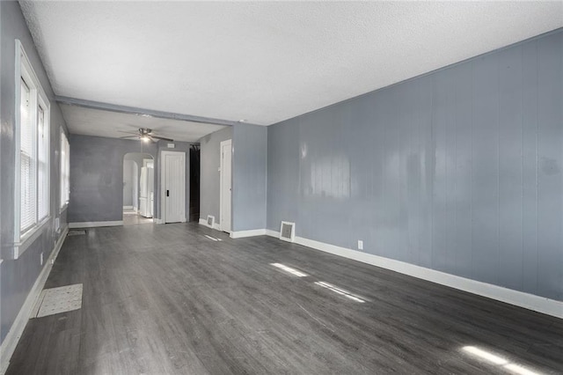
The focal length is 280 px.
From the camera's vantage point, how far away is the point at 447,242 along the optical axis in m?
3.39

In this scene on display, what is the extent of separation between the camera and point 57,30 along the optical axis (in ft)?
8.47

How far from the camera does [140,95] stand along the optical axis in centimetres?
445

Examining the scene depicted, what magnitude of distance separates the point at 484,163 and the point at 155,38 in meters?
3.71

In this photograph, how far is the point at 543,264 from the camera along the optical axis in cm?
267

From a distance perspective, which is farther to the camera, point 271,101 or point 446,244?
point 271,101

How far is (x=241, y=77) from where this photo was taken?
12.2 feet

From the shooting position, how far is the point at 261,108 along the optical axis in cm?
527

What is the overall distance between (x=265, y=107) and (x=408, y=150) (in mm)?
2674

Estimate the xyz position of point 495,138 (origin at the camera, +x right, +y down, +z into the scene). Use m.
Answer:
(2.32, -0.53, 3.00)

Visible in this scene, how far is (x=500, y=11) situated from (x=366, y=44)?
1099 millimetres

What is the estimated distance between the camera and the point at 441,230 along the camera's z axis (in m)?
3.46

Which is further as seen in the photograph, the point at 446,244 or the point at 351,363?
the point at 446,244

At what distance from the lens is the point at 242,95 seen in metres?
4.48

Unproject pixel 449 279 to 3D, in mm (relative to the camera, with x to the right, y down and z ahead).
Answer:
(2043, 1115, 3363)

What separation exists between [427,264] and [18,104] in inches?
178

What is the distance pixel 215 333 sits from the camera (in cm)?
231

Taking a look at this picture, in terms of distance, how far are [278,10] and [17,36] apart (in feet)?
6.87

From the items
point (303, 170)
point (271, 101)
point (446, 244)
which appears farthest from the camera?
point (303, 170)

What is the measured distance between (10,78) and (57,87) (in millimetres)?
2514

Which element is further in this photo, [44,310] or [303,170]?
[303,170]

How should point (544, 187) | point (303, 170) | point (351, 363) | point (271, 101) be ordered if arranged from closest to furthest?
point (351, 363) → point (544, 187) → point (271, 101) → point (303, 170)

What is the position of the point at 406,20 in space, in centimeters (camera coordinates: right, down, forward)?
(110, -146, 243)
